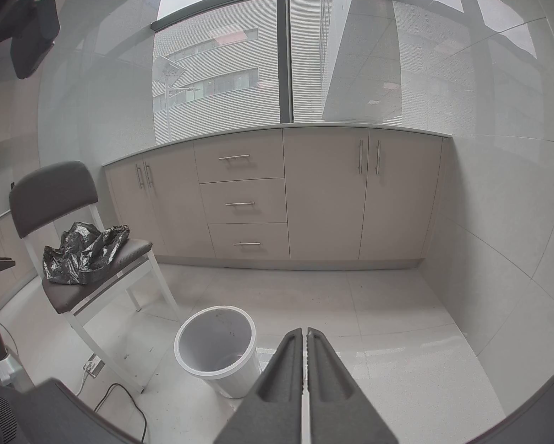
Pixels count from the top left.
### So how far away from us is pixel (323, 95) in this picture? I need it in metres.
1.06 metres

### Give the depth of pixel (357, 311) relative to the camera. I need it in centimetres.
74 centimetres

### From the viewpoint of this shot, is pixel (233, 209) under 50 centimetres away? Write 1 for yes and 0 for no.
0

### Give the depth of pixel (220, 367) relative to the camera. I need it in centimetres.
55 centimetres

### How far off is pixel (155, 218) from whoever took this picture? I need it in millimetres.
1070 millimetres

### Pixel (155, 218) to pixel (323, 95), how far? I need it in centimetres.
133 centimetres

